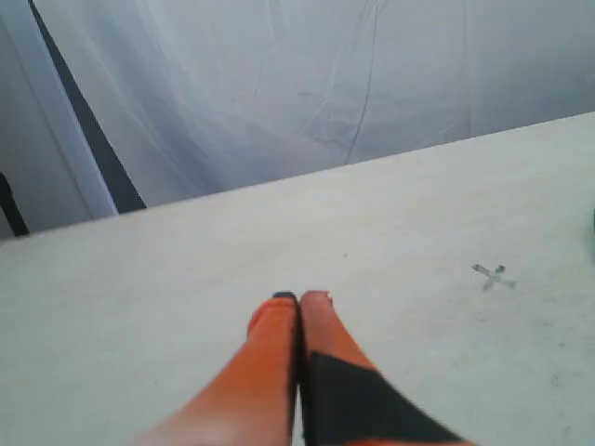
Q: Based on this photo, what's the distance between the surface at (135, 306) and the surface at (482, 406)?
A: 35.6 centimeters
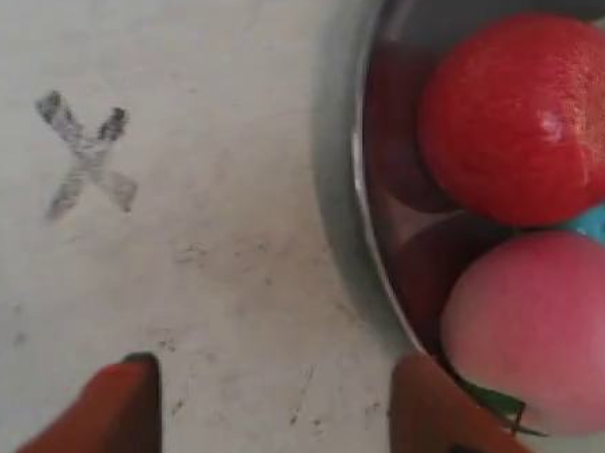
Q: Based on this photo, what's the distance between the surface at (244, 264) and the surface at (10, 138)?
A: 9.0 centimeters
